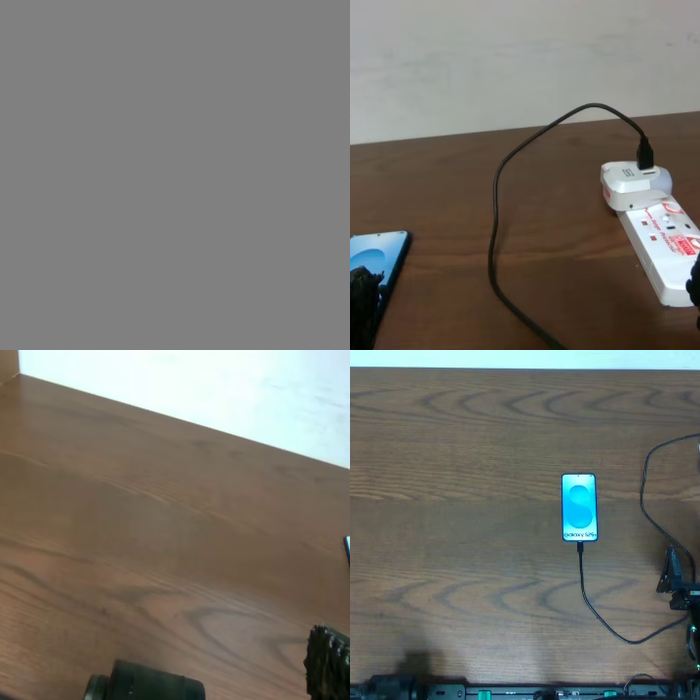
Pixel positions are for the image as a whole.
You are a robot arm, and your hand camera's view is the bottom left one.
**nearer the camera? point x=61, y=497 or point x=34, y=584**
point x=34, y=584

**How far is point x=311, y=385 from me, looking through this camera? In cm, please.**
approximately 76.6 centimeters

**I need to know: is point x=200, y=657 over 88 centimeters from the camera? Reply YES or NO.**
NO

